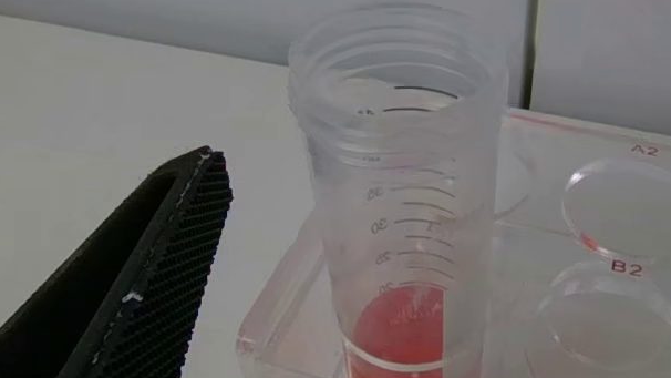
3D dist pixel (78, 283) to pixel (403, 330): 5.3 cm
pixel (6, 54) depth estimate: 35.0 cm
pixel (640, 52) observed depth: 26.2 cm
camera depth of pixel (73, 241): 25.7 cm
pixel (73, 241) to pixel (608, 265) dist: 17.5 cm
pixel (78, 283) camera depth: 9.7 cm
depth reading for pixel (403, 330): 12.3 cm
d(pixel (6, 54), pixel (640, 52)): 27.7 cm
